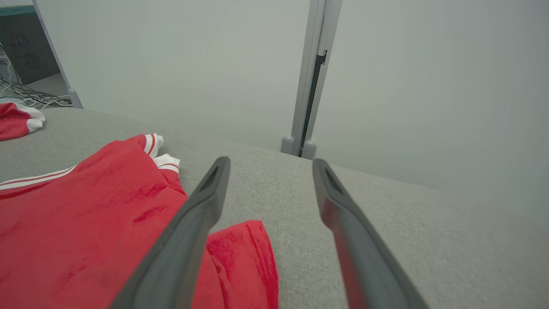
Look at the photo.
### I want to know how far point (338, 218) is from point (92, 165).
[A] 0.50 metres
[B] 0.12 metres
[C] 0.31 metres
[D] 0.19 metres
[C] 0.31 metres

### Identify whichever of point (120, 189) and point (294, 102) lies farther from the camera.
[A] point (294, 102)
[B] point (120, 189)
[A] point (294, 102)

### How far is point (183, 109) located from point (294, 102)?
[A] 0.28 metres
[B] 0.20 metres
[C] 0.14 metres
[D] 0.40 metres
[D] 0.40 metres

### Find the distance between point (120, 189) and point (87, 149).
[A] 0.37 metres
[B] 0.04 metres
[C] 0.17 metres
[D] 0.08 metres
[C] 0.17 metres

### does point (183, 109) sit closer to the lens than point (368, 159) does
[A] No
[B] Yes
[A] No

### Which one's nearer, point (92, 165) or point (338, 218)?
[A] point (92, 165)
[B] point (338, 218)
[B] point (338, 218)

### What's the camera depth reading for point (87, 149)?
[A] 0.72 metres
[B] 0.15 metres
[C] 0.33 metres
[C] 0.33 metres

